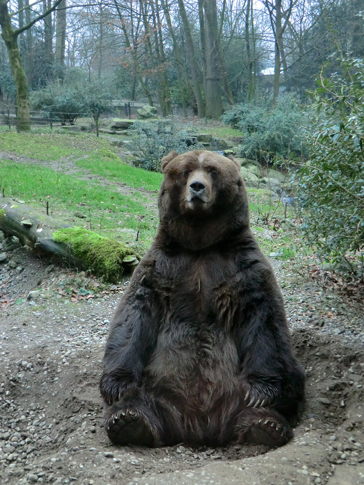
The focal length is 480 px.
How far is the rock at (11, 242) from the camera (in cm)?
948.4
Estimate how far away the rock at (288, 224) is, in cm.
1103.9
